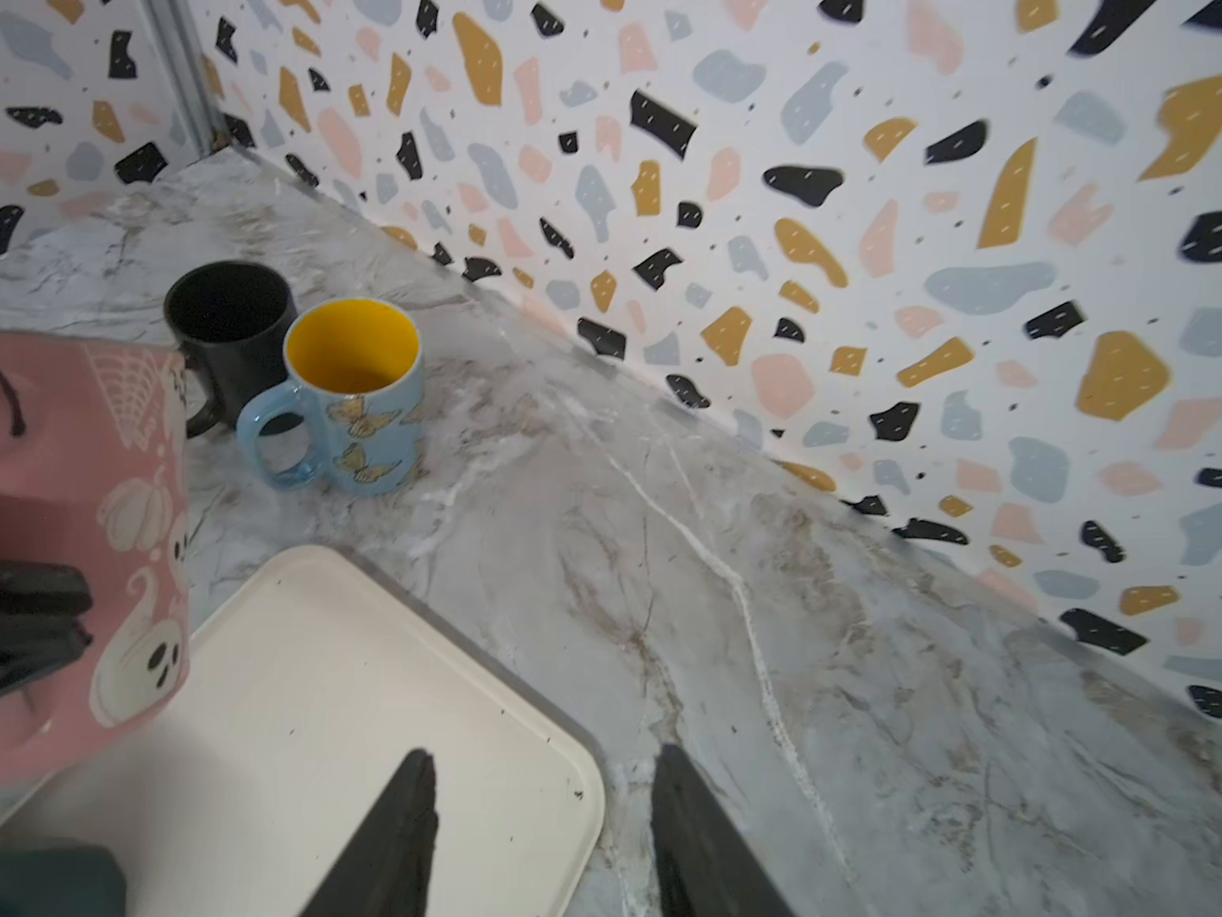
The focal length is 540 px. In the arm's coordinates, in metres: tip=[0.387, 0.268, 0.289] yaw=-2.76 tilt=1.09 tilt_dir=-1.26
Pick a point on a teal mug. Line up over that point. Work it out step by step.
Teal mug: at (354, 453)
Spot straight below the gripper: (475, 848)
Gap right in the image ≈ -0.100 m
Gap up in the image ≈ 0.209 m
Image right, in the arm's axes = (cos(yaw), sin(yaw)) = (cos(-2.76), sin(-2.76)) = (-0.928, -0.372)
Image up, in the arm's axes = (-sin(yaw), cos(yaw)) = (0.372, -0.928)
Move = gap right × image right + gap up × image up = -0.100 × (-0.928, -0.372) + 0.209 × (0.372, -0.928) = (0.171, -0.157) m
Goal = tip + move = (0.387, 0.268) + (0.171, -0.157) = (0.558, 0.111) m
Distance to move = √(0.171² + (-0.157)²) = 0.232 m
Lined up before the move (within 0.02 m)? 0.232 ≥ 0.02, so no
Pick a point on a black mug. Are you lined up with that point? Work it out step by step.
Black mug: at (227, 308)
Spot straight below the gripper: (475, 848)
Gap right in the image ≈ -0.214 m
Gap up in the image ≈ 0.322 m
Image right, in the arm's axes = (cos(yaw), sin(yaw)) = (cos(-2.76), sin(-2.76)) = (-0.928, -0.372)
Image up, in the arm's axes = (-sin(yaw), cos(yaw)) = (0.372, -0.928)
Move = gap right × image right + gap up × image up = -0.214 × (-0.928, -0.372) + 0.322 × (0.372, -0.928) = (0.318, -0.219) m
Goal = tip + move = (0.387, 0.268) + (0.318, -0.219) = (0.705, 0.049) m
Distance to move = √(0.318² + (-0.219)²) = 0.386 m
Lined up (within 0.02 m)? 0.386 ≥ 0.02, so no
